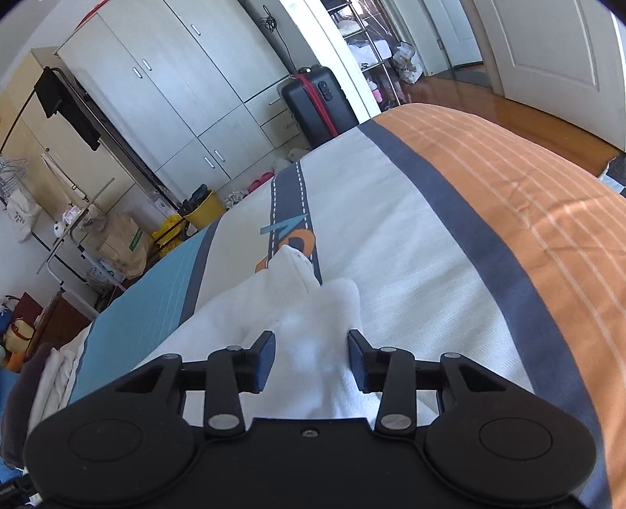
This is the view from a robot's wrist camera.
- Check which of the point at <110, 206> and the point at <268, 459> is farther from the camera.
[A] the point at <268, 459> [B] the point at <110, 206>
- [B] the point at <110, 206>
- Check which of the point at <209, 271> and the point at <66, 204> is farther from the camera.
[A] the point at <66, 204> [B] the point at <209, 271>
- [A] the point at <66, 204>
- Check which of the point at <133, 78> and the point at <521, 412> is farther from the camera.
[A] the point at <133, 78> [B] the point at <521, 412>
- [A] the point at <133, 78>
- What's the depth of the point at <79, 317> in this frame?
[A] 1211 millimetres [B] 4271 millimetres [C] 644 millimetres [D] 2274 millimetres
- [A] 1211 millimetres
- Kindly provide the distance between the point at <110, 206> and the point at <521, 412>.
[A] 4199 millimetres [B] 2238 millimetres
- [B] 2238 millimetres
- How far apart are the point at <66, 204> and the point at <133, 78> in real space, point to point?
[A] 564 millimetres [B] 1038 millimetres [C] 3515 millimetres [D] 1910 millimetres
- [B] 1038 millimetres
